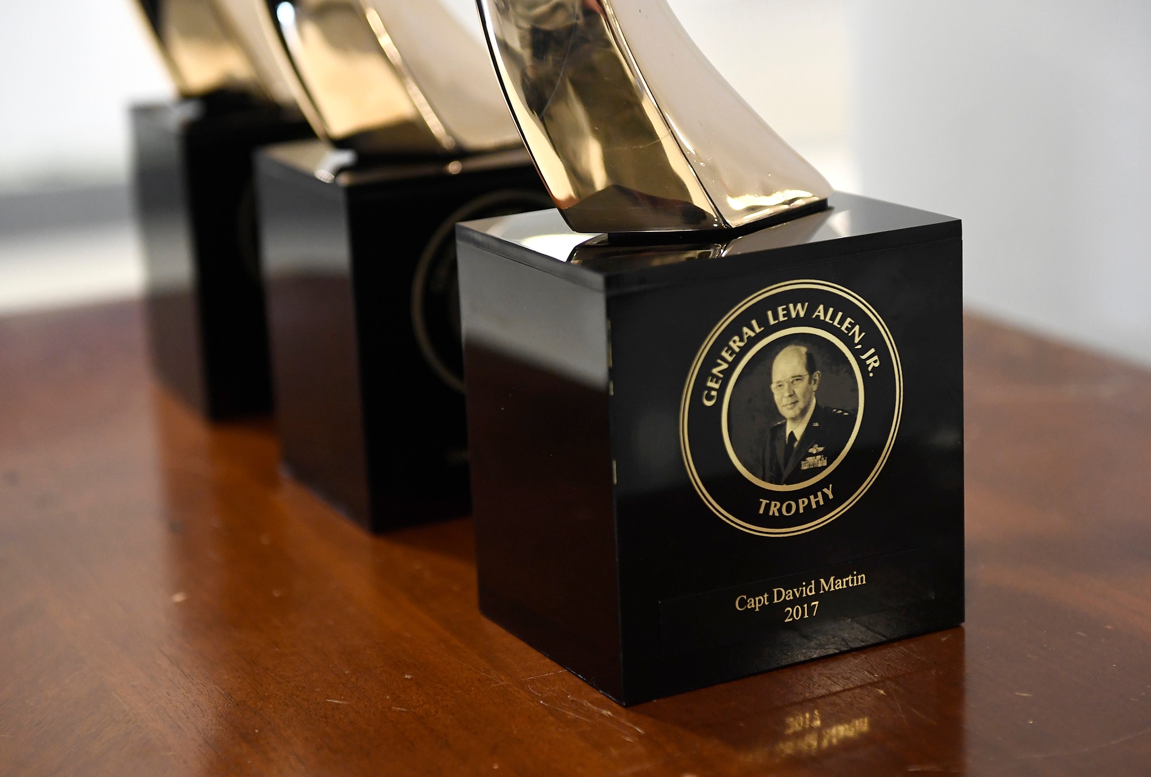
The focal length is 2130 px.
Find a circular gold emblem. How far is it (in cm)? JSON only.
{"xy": [792, 407], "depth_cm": 64.1}
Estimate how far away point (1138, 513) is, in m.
0.76
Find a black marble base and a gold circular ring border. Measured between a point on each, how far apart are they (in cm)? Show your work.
Black marble base: pixel (702, 450), depth ≈ 63.3 cm
Gold circular ring border: pixel (695, 374), depth ≈ 62.8 cm
Difference across the image ≈ 2.3 cm
Depth difference = 63.3 - 62.8 = 0.5 cm
Straight-line distance = sqrt(difference across the image^2 + depth difference^2) = sqrt(2.3^2 + 0.5^2) = 2.4 cm
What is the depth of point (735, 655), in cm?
64.9
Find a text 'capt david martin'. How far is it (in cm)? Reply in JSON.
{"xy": [800, 590], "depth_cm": 65.5}
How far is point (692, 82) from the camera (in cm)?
65.2
